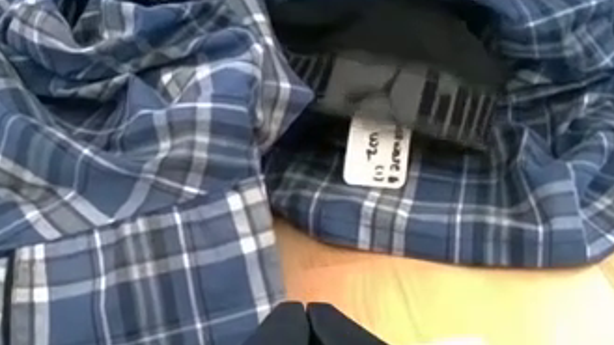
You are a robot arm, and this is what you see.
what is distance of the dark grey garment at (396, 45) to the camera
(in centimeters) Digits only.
32.4
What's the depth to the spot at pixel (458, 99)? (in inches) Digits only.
12.9
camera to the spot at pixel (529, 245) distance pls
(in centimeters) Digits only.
31.0
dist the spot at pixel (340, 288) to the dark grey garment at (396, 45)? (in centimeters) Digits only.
12.8
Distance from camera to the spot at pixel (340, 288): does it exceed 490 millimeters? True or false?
false
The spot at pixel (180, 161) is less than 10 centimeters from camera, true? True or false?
false
